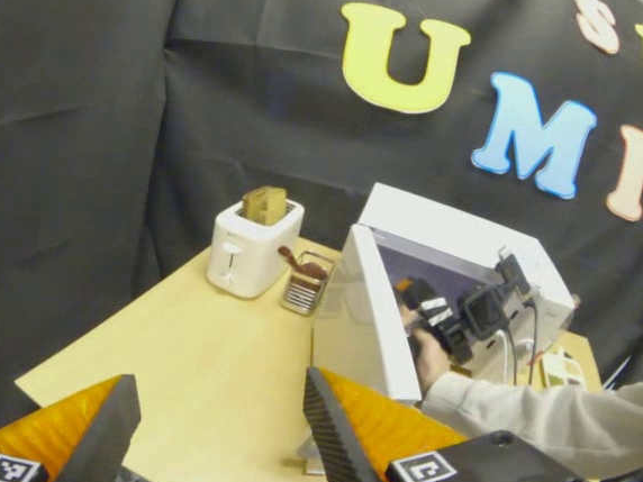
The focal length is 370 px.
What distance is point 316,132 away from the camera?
0.967 meters

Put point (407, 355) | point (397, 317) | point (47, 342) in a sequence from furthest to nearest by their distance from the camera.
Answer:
point (47, 342) → point (397, 317) → point (407, 355)

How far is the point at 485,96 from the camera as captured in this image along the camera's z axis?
34.62 inches

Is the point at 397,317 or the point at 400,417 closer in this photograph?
the point at 400,417

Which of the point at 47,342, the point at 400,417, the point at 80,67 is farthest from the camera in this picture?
the point at 47,342

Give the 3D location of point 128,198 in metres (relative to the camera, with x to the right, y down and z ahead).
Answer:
(-0.559, -0.143, 0.933)

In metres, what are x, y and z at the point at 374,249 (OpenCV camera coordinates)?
(0.082, 0.016, 0.545)

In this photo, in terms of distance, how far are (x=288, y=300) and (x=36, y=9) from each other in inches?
35.88

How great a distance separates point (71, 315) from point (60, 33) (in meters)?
0.893

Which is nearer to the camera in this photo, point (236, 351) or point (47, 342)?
point (236, 351)

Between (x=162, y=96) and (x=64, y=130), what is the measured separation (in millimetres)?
354

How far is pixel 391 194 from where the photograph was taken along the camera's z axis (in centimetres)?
80.9

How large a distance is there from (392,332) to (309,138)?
2.433 feet

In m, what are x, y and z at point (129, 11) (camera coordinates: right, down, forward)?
(-0.438, -0.674, 0.639)

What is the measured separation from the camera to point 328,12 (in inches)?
32.23

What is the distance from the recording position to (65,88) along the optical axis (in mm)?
584

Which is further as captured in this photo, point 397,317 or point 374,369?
point 397,317

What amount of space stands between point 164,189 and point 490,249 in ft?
3.121

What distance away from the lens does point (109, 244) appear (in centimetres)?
92.0

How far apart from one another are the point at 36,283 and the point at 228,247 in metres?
0.547

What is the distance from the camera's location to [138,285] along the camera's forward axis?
3.685ft

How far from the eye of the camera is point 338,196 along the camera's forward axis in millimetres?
1038

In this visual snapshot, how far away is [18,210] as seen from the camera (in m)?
0.588
